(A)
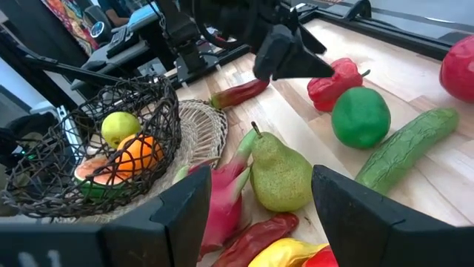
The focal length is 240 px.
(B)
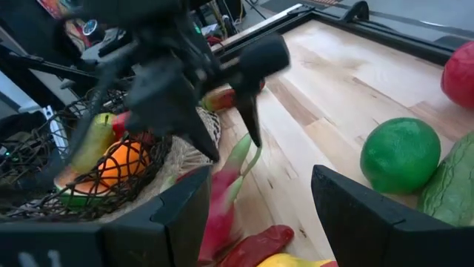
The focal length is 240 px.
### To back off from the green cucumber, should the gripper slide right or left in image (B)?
left

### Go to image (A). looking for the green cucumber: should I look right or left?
right

